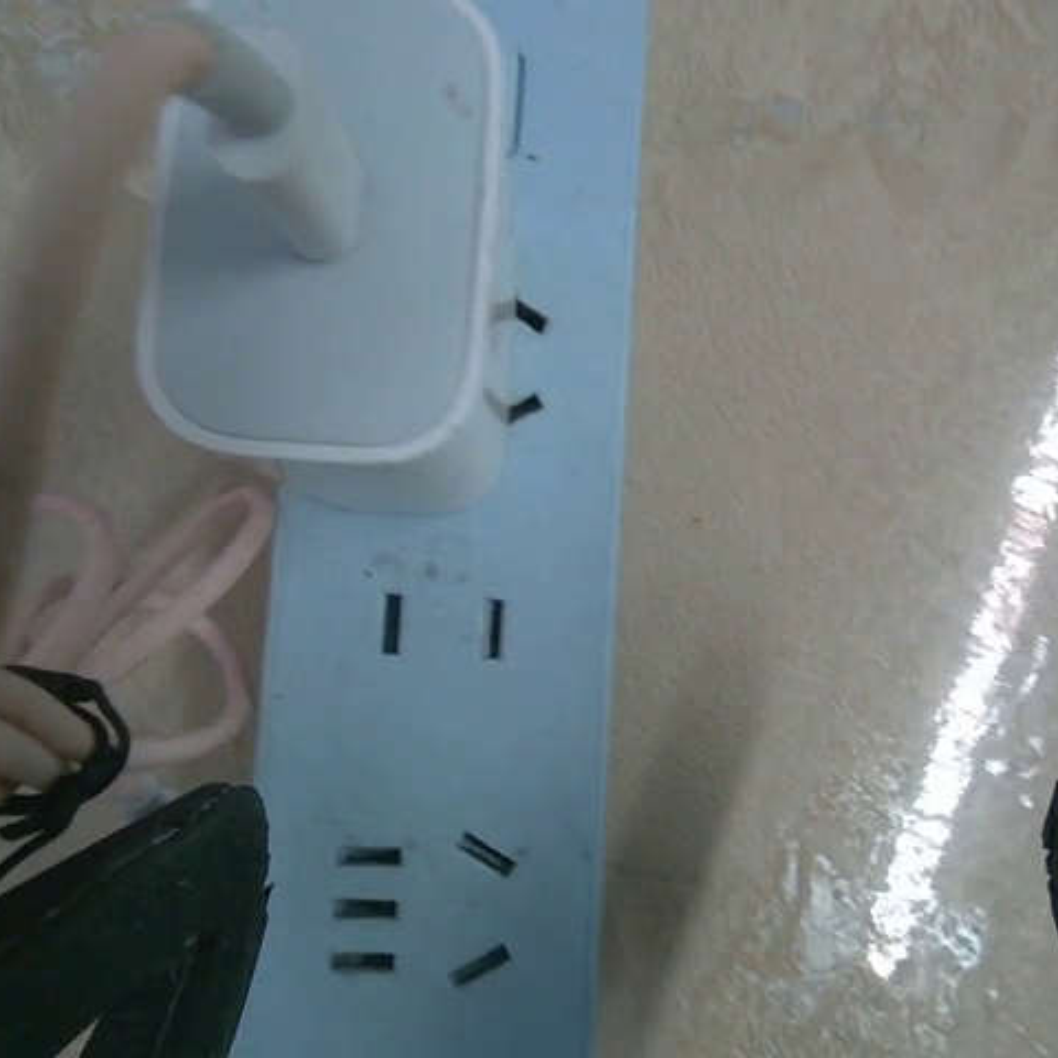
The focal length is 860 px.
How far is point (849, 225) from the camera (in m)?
0.151
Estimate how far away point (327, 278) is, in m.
0.070
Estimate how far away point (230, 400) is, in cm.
6.8
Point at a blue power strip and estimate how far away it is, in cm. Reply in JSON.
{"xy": [433, 770], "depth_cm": 10.8}
